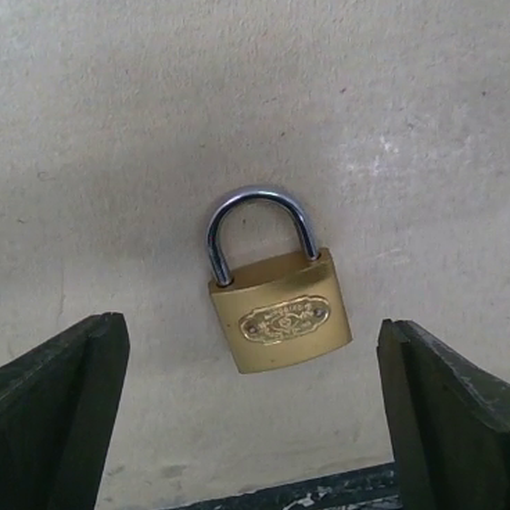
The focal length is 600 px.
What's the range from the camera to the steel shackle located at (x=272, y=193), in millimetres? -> Looks like 166 mm.
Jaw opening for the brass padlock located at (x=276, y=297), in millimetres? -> I'd estimate 36 mm.
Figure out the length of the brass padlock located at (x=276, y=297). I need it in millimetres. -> I'd say 55 mm.
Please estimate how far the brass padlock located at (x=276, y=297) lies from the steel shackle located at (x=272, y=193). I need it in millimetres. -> Just about 30 mm.
